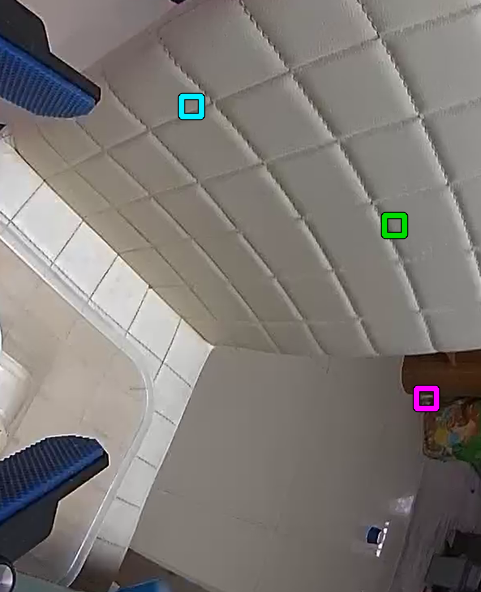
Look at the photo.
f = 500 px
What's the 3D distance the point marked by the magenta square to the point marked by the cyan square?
about 92.6 inches
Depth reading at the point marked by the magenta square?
about 93.3 inches
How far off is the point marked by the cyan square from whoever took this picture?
about 13.1 inches
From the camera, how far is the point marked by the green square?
about 14.7 inches
